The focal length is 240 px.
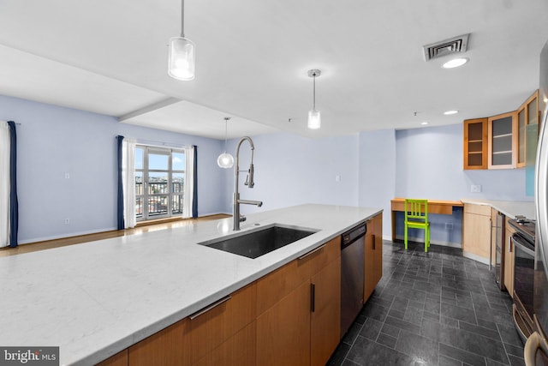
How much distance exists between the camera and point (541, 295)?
0.76 m

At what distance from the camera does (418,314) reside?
223cm

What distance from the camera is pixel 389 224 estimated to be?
478cm

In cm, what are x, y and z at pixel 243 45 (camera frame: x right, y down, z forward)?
(-23, -105, 183)

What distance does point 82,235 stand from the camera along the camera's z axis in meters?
4.89

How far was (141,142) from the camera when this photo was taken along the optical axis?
5.88 m

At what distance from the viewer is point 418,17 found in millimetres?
1507

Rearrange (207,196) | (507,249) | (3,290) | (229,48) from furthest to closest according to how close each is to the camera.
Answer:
1. (207,196)
2. (507,249)
3. (229,48)
4. (3,290)

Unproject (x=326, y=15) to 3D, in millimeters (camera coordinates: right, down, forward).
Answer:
(328, -1044, 1500)

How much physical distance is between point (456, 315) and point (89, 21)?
145 inches

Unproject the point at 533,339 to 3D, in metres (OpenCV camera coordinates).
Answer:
(0.75, 0.46, 0.70)

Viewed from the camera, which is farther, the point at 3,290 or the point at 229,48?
the point at 229,48

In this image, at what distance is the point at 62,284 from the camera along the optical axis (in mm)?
821

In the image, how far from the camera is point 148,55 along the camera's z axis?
1.96 m

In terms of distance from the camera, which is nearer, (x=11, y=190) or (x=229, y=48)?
(x=229, y=48)

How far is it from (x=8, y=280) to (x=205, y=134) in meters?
6.33

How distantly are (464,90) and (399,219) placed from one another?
9.22 ft

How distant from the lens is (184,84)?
256cm

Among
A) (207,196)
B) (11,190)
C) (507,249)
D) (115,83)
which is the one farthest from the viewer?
(207,196)

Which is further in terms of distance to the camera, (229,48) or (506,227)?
(506,227)

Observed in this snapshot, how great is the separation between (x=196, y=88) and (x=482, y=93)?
328 centimetres

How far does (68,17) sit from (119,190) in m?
4.63

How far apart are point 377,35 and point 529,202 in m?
3.64
